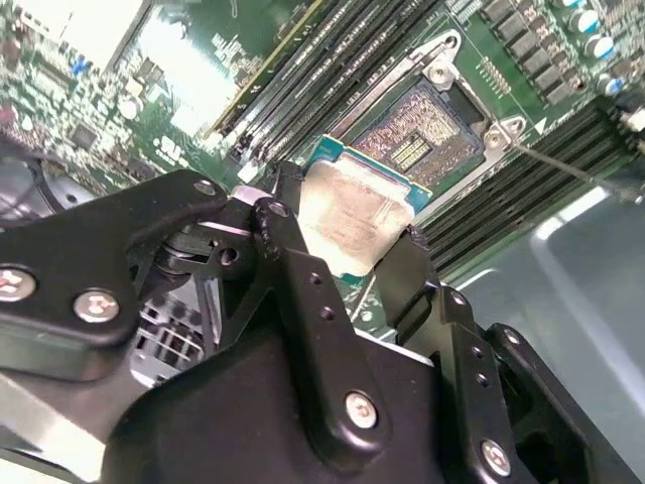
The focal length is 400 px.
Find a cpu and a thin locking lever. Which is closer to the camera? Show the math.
Cpu: pixel (352, 212), depth: about 14.3 cm
Thin locking lever: pixel (552, 161), depth: about 21.2 cm
Depths: 14.3 < 21.2
Closer to the camera: cpu
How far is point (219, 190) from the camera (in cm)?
10.6
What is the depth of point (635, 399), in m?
0.15
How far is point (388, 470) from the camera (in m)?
0.06
